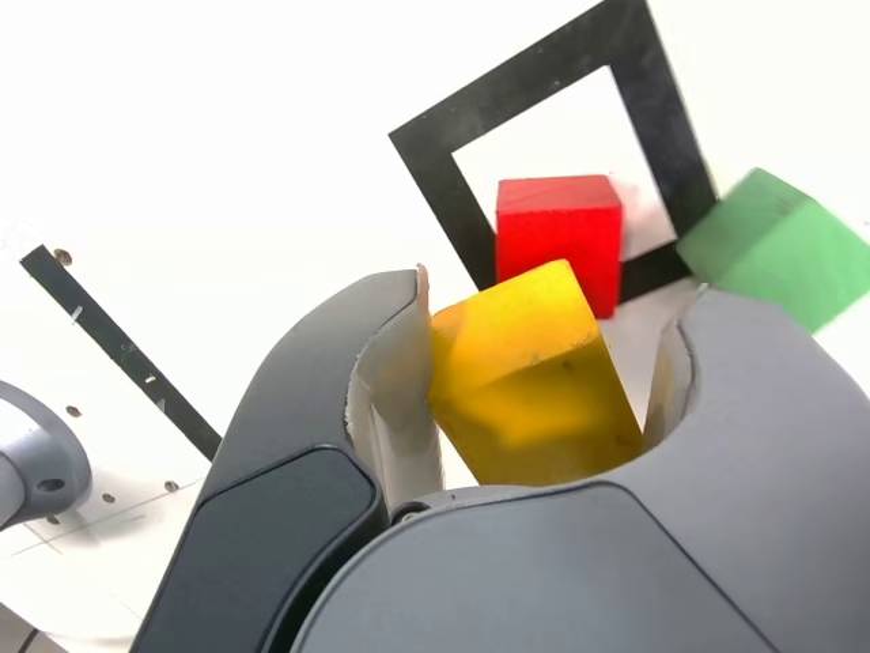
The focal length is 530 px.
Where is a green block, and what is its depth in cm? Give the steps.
Location: (775, 245)
Edge pixels: (711, 211), (855, 301)
Size in pixels = √((855 - 711)² + (301 - 211)²) = 170 px
True size ≈ 5.4 cm
Distance = focal length · true size / size in pixels = 530 · 5.4 / 170 = 16.8 cm
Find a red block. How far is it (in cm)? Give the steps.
Location: (560, 245)
Edge pixels: (496, 246), (621, 246)
Size in pixels = 621 - 496 = 125 px
True size ≈ 4.0 cm
Distance = focal length · true size / size in pixels = 530 · 4.0 / 125 = 17.0 cm
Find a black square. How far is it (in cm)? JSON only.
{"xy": [503, 95], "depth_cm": 18.9}
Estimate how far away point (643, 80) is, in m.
0.180
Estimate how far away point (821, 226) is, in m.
0.158
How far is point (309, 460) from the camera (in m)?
0.072
